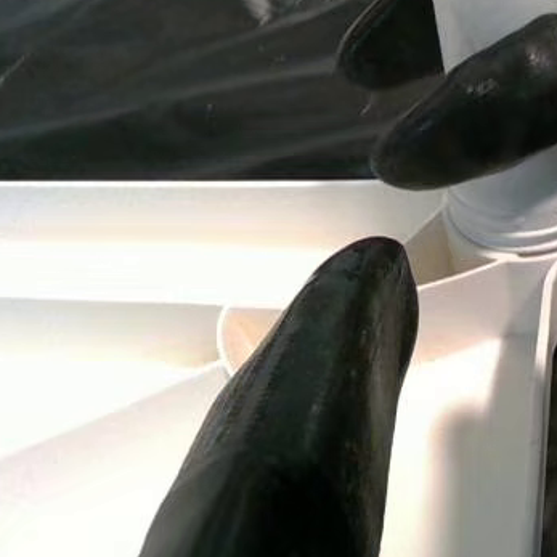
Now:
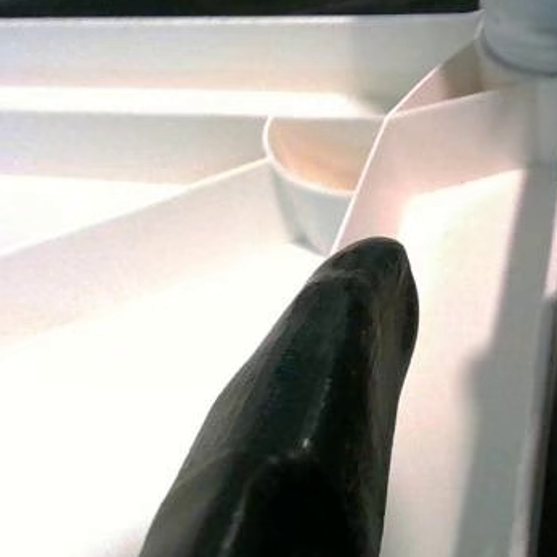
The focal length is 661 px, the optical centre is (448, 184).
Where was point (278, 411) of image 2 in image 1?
on the gripper
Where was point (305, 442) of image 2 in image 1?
on the gripper
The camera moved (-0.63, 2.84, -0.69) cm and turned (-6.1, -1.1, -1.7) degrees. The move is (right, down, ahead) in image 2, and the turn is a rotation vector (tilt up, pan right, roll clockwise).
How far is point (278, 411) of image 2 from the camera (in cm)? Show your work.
Same point in image 1: it moves with the camera, so can't triangulate
Depth ≈ 6.1 cm
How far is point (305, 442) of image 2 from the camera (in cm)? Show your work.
Same point in image 1: it moves with the camera, so can't triangulate
Depth ≈ 5.9 cm
